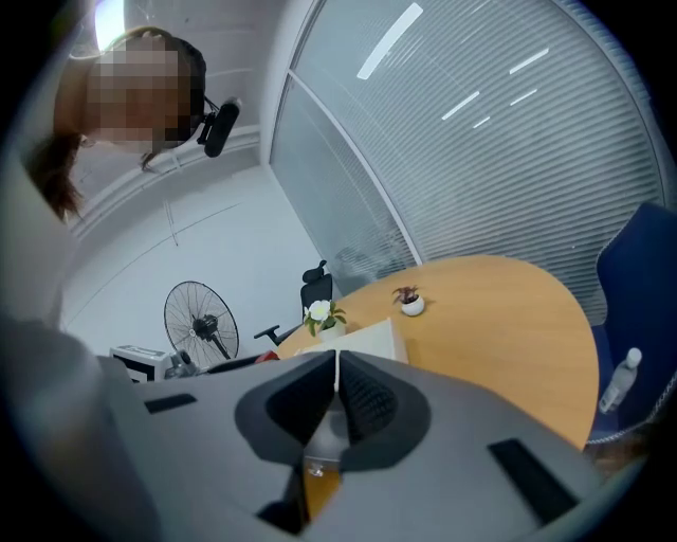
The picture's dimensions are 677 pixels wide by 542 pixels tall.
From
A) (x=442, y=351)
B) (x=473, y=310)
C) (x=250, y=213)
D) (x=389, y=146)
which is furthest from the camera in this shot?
(x=250, y=213)

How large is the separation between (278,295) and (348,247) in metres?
0.922

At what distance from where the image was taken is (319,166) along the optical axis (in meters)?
1.025

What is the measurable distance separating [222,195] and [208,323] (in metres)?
1.401

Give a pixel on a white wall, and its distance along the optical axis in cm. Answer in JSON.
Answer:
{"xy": [201, 245], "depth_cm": 135.4}

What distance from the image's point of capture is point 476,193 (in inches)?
17.74

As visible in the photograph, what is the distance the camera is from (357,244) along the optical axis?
45.86 inches

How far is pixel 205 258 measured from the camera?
1.362 m

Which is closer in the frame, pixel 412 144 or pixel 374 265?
pixel 412 144

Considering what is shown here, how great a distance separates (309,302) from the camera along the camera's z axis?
1.483 meters

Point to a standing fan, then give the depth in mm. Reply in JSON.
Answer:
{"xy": [201, 322], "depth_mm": 992}

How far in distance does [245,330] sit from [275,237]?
104.3 centimetres

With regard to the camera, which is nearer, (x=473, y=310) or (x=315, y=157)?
(x=473, y=310)

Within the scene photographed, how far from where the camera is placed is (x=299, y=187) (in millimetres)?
1365

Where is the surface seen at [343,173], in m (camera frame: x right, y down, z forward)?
(0.007, -0.615, 0.910)

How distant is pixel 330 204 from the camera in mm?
1162

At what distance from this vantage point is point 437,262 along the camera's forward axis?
0.701 metres

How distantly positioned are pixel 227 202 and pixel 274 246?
76.6 centimetres

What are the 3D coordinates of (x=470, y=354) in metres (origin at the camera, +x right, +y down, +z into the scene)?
(0.213, 0.139, 0.205)
